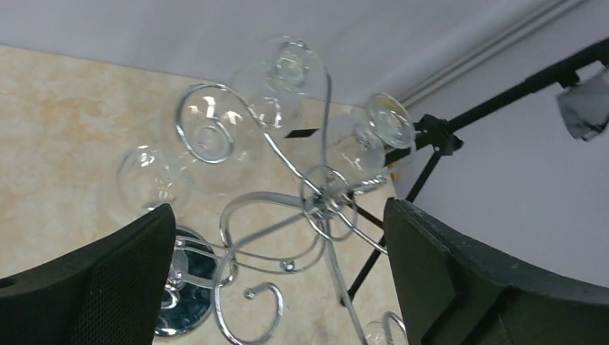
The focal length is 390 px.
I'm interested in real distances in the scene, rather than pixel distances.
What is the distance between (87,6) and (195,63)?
19.2 cm

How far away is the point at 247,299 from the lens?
57.6cm

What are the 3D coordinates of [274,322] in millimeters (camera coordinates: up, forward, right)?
(-220, 582, -45)

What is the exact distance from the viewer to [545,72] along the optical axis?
0.482 m

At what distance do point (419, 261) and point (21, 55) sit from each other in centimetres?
58.7

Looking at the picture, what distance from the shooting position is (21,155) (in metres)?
0.453

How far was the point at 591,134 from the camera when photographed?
0.362 meters

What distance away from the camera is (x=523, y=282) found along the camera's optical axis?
7.6cm

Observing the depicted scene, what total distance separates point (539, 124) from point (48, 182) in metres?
0.827

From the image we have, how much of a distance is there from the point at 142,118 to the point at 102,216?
0.163 metres

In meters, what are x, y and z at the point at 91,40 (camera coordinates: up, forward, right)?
(0.185, 0.526, -0.299)

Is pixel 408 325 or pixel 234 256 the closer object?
pixel 408 325

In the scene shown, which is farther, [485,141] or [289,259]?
[485,141]

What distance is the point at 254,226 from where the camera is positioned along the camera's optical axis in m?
0.636

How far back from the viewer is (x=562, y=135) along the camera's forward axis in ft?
2.430

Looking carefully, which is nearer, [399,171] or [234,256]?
[234,256]

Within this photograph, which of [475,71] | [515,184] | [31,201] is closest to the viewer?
[31,201]

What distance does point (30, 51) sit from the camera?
505mm

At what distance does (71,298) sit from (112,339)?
0.081ft

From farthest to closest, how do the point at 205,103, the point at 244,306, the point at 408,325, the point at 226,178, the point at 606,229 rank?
the point at 606,229 → the point at 226,178 → the point at 244,306 → the point at 205,103 → the point at 408,325

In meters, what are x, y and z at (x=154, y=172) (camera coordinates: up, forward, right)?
(0.000, 0.557, -0.218)

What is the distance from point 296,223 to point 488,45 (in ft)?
1.771

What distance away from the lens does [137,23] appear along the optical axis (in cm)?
52.2
